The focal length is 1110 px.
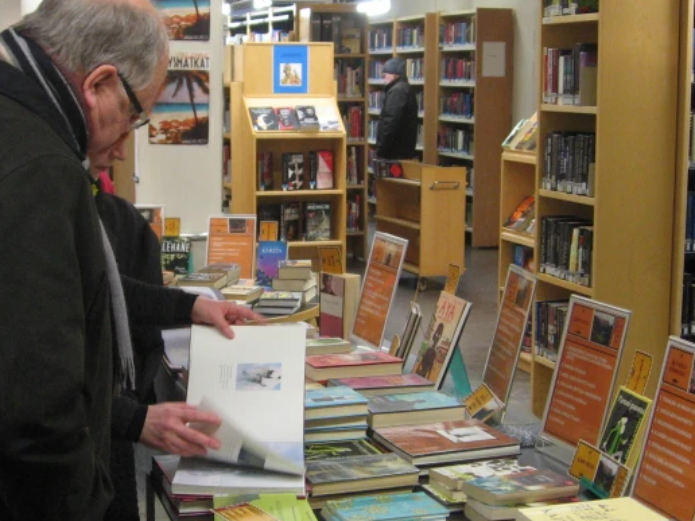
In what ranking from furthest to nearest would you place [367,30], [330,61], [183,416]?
[367,30] → [330,61] → [183,416]

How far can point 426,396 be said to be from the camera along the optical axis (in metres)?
2.62

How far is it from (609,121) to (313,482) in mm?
3139

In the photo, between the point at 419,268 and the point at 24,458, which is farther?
the point at 419,268

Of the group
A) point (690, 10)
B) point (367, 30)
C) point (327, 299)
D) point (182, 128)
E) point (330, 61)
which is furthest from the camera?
point (367, 30)

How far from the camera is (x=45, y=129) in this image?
1.37 meters

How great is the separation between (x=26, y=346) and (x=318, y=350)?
1831mm

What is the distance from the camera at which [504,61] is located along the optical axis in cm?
1195

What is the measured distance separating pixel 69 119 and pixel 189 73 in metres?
4.45

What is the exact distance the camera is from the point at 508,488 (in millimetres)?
2017

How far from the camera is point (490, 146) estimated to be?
1197cm

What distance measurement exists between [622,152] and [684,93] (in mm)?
363

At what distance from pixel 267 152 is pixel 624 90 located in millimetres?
3505

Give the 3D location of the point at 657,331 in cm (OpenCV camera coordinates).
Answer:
(139, 32, 502)

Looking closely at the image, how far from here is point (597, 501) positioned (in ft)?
6.45

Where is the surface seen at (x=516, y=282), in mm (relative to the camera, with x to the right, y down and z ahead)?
(428, 55, 2831)

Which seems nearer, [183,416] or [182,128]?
[183,416]

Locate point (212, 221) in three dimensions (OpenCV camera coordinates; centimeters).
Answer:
(-58, -17, 478)

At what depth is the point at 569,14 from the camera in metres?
5.08

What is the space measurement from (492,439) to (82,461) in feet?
3.88

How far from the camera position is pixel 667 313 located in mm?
5026

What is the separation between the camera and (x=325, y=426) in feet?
7.86
